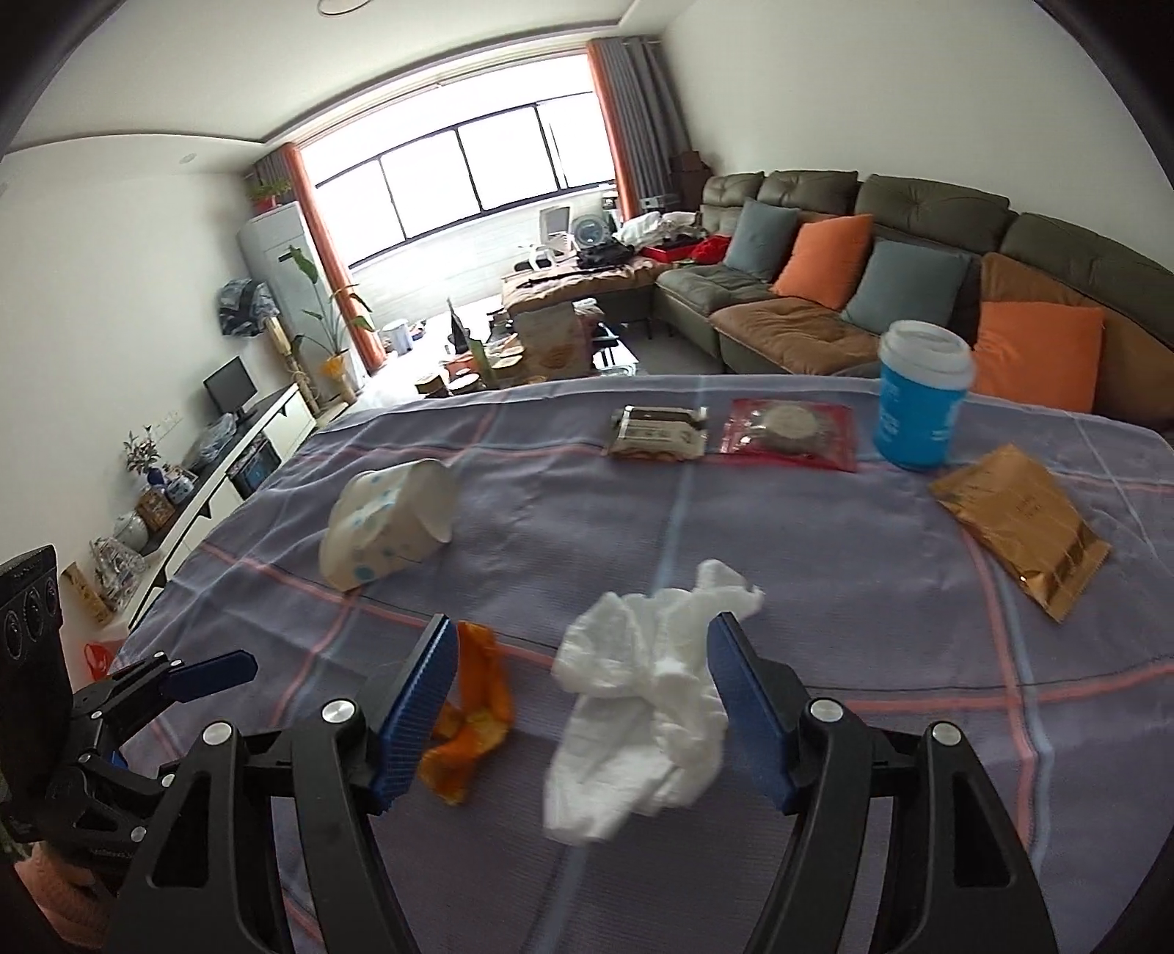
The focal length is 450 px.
Input: If the camera's view of one object were obstructed by the other after lining them up, which would be getting obstructed, the peel at x=470, y=705 or the dark packet at x=657, y=434?
Output: The dark packet.
Input: If my eyes are on the dark packet at x=657, y=434 and I'm where the camera is, should I glance left or right to spot the paper cup at x=389, y=525?
Output: Left.
Input: Lowering the maximum range of a depth filter until one of the red packet at x=789, y=434 or the white lid at x=927, y=352 is dropped, which goes first?
Output: The red packet.
Input: If this photo were flipped top-to-bottom, would the dark packet at x=657, y=434 appear to the right or left of the paper cup at x=389, y=525?
Output: Right.
Input: After mirroring the image left-to-right, would the peel at x=470, y=705 sit to the left or right of the white lid at x=927, y=352?
Output: Right.
Input: After a horizontal flip (left swapped with right), which half of the image would the white lid at x=927, y=352 be in, left or right?
Output: Left.
